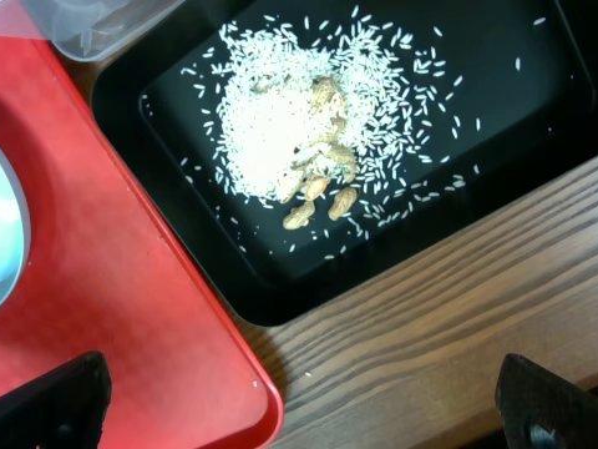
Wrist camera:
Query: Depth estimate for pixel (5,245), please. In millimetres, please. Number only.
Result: 305
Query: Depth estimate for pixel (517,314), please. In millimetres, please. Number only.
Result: 290
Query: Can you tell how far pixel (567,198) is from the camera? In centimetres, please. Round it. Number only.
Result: 26
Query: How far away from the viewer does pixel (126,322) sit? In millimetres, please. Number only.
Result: 321
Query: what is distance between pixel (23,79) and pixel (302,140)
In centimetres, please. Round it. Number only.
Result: 19
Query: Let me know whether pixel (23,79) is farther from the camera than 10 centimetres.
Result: yes
